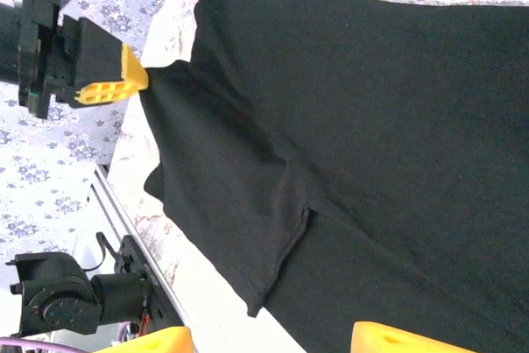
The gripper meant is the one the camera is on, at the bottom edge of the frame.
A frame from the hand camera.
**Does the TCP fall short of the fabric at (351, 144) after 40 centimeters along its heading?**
No

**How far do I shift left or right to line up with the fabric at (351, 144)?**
6.0 centimeters right

